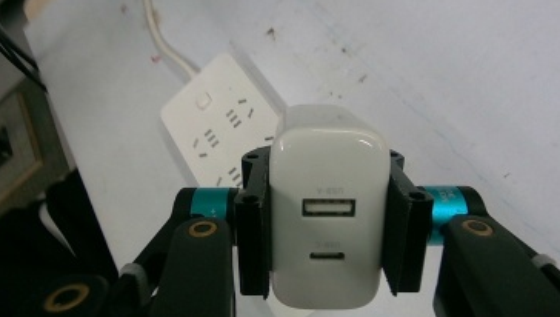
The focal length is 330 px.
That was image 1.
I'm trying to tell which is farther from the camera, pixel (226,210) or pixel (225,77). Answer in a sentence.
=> Of pixel (226,210) and pixel (225,77), the more distant from the viewpoint is pixel (225,77).
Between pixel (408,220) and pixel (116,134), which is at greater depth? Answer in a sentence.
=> Given pixel (408,220) and pixel (116,134), the farther one from the lens is pixel (116,134).
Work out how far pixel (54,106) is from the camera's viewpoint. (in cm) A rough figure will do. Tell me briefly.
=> The range from the camera to pixel (54,106) is 41 centimeters.
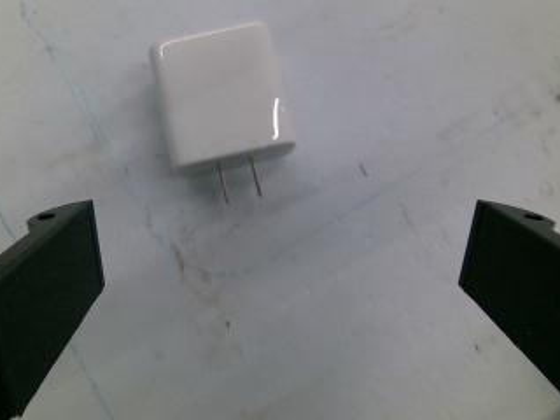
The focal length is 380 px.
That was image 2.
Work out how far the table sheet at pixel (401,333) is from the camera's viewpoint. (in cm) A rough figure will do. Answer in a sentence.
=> The table sheet at pixel (401,333) appears at a camera distance of 16 centimeters.
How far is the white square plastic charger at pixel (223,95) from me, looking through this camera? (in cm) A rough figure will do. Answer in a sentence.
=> The white square plastic charger at pixel (223,95) sits 13 centimeters from the camera.
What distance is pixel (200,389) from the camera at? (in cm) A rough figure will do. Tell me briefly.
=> Pixel (200,389) sits 15 centimeters from the camera.
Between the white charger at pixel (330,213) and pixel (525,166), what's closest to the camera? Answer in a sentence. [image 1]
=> Between the white charger at pixel (330,213) and pixel (525,166), the one closer to the camera is the white charger at pixel (330,213).
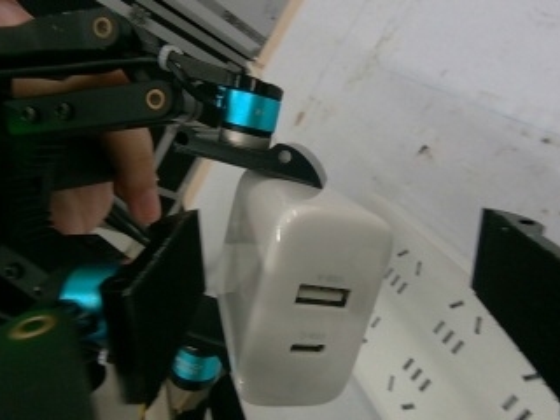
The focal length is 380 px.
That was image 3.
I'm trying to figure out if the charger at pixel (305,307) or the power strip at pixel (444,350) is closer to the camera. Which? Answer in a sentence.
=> Checking the charger at pixel (305,307) against the power strip at pixel (444,350), the one with less depth is the charger.
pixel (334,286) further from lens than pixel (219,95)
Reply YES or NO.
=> NO
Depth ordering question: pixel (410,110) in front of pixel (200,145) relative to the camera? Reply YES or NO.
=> NO
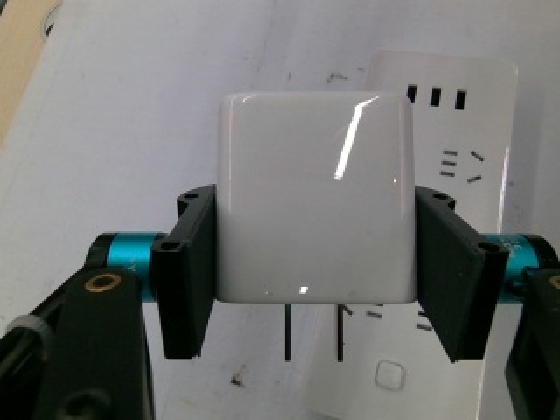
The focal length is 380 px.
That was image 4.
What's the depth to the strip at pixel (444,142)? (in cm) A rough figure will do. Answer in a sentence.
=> From the look of it, the strip at pixel (444,142) is 22 centimeters from the camera.
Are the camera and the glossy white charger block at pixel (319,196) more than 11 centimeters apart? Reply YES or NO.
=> NO
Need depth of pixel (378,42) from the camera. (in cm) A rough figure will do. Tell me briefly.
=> In camera coordinates, pixel (378,42) has a depth of 28 centimeters.
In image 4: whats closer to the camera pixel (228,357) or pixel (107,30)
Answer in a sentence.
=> In the depth comparison of pixel (228,357) and pixel (107,30), the closer one is pixel (228,357).
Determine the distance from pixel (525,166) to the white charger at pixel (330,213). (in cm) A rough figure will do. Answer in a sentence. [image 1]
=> The distance from pixel (525,166) to the white charger at pixel (330,213) is 20 centimeters.
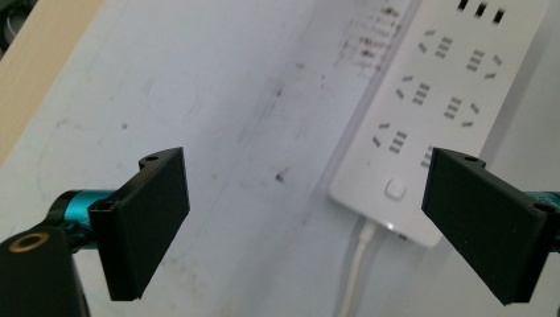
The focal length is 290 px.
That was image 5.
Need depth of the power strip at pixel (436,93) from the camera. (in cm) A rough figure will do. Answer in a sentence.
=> The camera is separated from the power strip at pixel (436,93) by 22 centimeters.
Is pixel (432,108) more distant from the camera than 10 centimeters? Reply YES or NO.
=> YES
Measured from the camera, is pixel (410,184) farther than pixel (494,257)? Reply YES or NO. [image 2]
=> YES
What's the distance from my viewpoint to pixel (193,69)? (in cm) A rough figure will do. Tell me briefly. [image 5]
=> Pixel (193,69) has a depth from the camera of 27 centimeters.
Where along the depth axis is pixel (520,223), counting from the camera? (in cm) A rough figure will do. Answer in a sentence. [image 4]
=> From the look of it, pixel (520,223) is 23 centimeters from the camera.
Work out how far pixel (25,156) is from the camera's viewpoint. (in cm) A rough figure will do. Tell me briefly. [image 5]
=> The z-distance from the camera to pixel (25,156) is 27 centimeters.
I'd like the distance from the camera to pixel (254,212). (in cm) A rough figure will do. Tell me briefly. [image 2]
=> The distance from the camera to pixel (254,212) is 16 centimeters.
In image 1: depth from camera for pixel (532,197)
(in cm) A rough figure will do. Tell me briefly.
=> The image puts pixel (532,197) at a depth of 21 centimeters.
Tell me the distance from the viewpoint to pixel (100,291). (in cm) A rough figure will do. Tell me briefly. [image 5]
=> Pixel (100,291) has a depth from the camera of 24 centimeters.
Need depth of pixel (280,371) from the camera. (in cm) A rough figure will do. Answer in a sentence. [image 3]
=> The estimated depth of pixel (280,371) from the camera is 7 centimeters.
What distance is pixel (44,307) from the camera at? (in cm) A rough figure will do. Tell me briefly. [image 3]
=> Pixel (44,307) sits 8 centimeters from the camera.
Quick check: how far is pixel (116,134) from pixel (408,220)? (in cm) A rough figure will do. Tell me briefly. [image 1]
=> Pixel (116,134) and pixel (408,220) sit about 35 centimeters from each other.
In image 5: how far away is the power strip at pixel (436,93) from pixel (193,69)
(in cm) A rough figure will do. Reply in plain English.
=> Straight-line distance, pixel (193,69) to the power strip at pixel (436,93): 21 centimeters.
